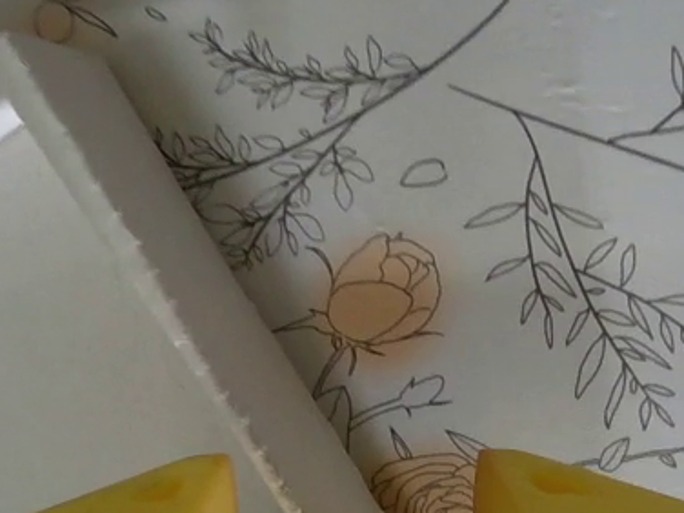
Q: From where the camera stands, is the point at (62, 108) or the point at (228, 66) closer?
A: The point at (62, 108)
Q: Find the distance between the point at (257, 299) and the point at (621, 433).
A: 6.0 cm
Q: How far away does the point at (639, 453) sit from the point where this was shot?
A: 11.0 cm
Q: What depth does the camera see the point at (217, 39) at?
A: 10.7 cm
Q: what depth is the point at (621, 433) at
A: 11.0 cm
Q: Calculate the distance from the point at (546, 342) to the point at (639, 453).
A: 2.3 cm
